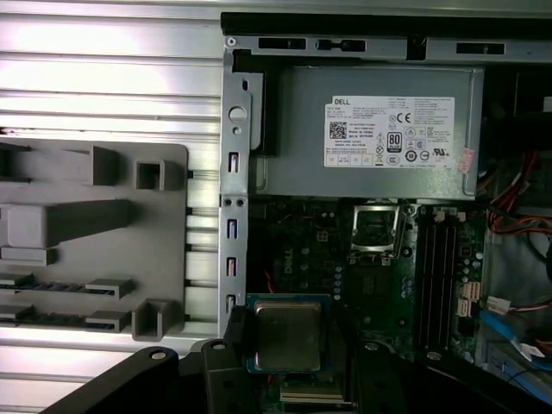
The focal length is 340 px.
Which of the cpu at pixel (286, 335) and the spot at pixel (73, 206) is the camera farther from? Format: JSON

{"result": "spot at pixel (73, 206)"}

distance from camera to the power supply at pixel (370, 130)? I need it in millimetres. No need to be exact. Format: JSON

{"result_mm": 206}

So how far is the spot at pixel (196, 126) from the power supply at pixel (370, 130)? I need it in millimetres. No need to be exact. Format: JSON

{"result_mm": 216}

